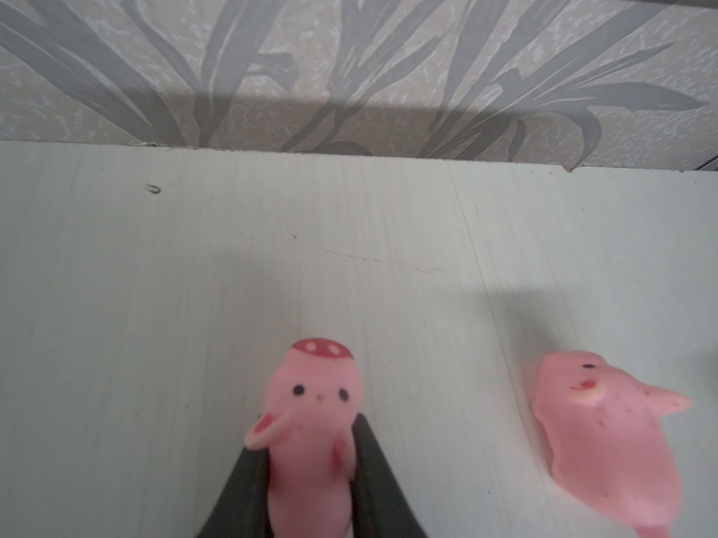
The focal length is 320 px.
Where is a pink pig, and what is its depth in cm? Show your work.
Position in the image: (315, 394)
Endpoints: (247, 433), (354, 443)
Size in the image = √((354 − 247)² + (443 − 433)²) = 107 px
Real size ≈ 2.6 cm
Depth = focal length × real size ÷ size in the image = 320 × 2.6 ÷ 107 = 7.8 cm
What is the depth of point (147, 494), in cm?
9.3
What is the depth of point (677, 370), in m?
0.131
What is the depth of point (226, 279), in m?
0.124
